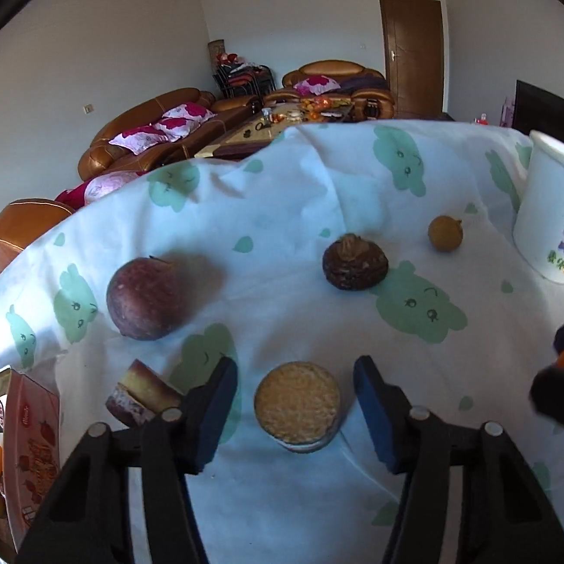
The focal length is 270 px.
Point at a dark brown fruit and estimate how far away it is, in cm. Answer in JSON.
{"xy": [355, 265], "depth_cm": 14.5}
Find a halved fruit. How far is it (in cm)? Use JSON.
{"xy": [297, 401], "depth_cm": 9.3}
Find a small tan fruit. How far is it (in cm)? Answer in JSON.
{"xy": [445, 232], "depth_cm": 15.7}
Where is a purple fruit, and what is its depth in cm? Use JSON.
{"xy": [148, 300], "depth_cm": 12.7}
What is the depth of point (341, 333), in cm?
14.0
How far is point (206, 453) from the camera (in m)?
0.071
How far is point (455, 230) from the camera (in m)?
0.155
